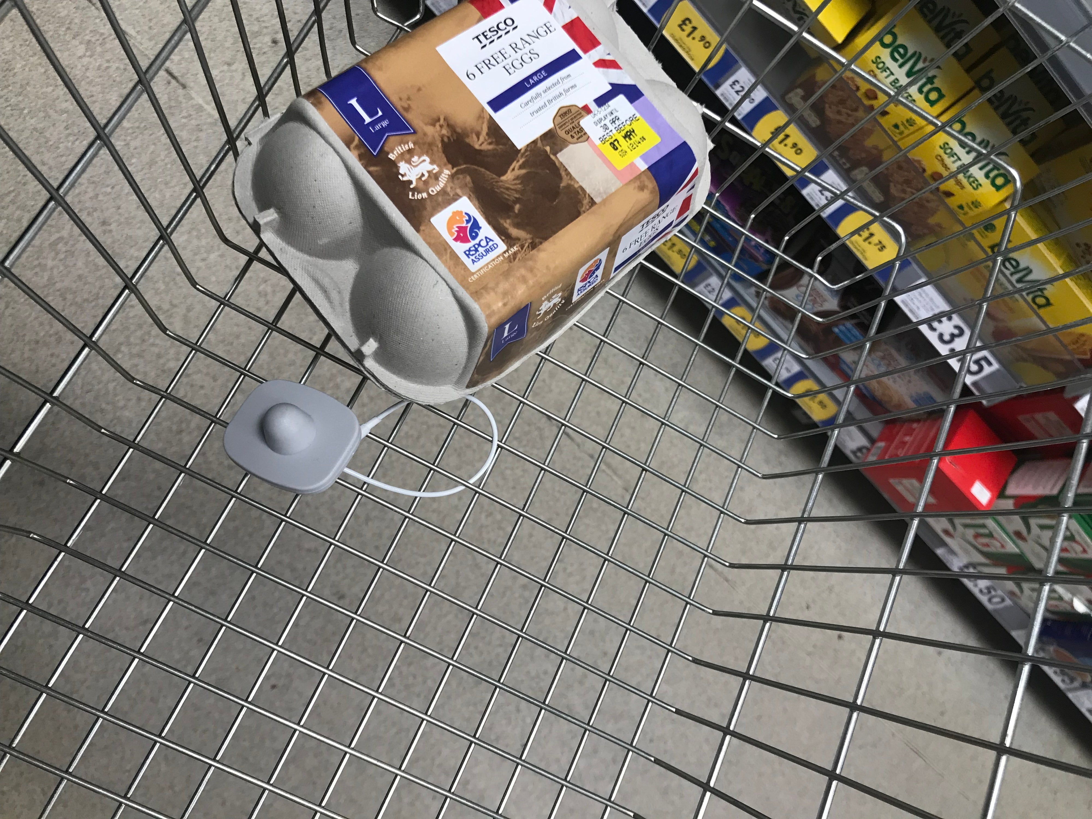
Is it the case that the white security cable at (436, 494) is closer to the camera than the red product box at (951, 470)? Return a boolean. true
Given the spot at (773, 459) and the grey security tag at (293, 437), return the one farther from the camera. the spot at (773, 459)
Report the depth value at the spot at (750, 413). roughly 78.0 cm
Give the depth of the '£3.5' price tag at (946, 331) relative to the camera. roughly 63.3 cm
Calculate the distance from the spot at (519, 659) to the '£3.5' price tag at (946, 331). roughly 36.0 cm
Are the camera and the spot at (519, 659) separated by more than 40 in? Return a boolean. false
